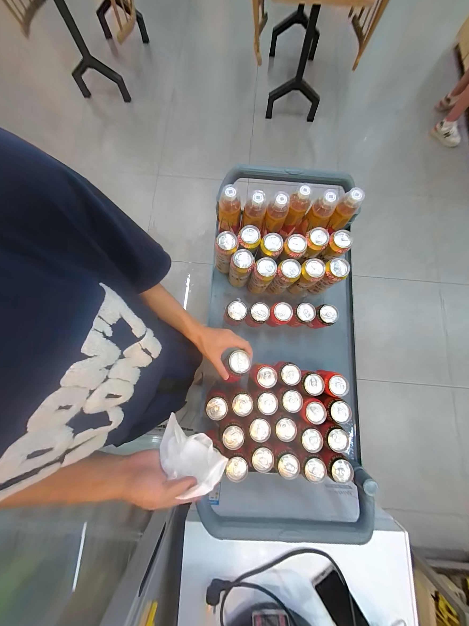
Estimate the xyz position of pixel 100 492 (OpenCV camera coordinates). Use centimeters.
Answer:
(-20.7, 27.5, 31.2)

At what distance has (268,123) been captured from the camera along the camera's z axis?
2118 mm

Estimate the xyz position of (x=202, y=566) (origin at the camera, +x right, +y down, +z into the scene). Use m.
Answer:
(-0.090, 0.706, 0.568)

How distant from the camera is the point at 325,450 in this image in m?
0.515

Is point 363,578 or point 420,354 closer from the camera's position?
point 363,578

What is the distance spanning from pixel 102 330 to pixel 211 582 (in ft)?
2.533

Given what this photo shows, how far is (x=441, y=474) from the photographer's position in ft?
4.409

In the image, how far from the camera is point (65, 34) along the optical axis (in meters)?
1.536

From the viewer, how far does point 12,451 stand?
19.2 cm

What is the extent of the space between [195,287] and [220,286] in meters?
0.927

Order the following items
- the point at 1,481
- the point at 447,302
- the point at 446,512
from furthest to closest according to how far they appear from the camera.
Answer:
the point at 447,302 > the point at 446,512 > the point at 1,481

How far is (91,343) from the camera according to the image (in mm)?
234

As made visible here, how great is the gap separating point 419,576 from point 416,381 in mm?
1101

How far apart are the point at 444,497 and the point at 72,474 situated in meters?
2.100

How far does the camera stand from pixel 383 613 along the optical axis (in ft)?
1.715

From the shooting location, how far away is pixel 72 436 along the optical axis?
9.80 inches

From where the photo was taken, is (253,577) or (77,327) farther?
(253,577)

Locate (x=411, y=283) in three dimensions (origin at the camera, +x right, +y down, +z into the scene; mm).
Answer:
(1386, -242, 1571)

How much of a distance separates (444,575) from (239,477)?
1.686m

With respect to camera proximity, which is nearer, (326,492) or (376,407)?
(326,492)

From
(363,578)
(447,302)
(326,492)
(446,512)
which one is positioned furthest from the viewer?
(447,302)

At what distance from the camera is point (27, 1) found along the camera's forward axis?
4.506 ft

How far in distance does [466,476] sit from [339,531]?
1.643 m
